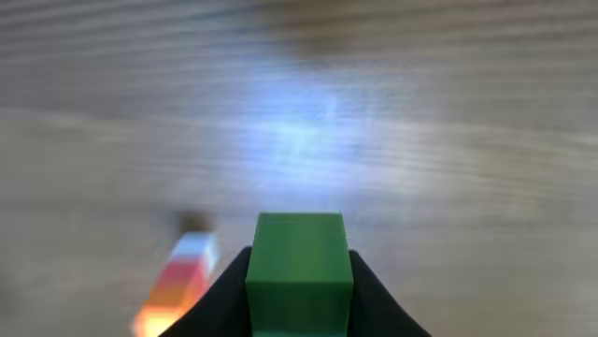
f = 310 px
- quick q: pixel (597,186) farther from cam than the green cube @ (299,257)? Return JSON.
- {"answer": true}
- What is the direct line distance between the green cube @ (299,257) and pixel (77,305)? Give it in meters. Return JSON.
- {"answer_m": 0.310}
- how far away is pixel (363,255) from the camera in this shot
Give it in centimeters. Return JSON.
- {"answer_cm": 24.5}
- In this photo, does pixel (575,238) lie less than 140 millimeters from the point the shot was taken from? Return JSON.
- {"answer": false}
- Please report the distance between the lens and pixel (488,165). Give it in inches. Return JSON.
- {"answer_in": 8.1}
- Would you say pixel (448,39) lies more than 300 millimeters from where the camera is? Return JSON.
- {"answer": false}
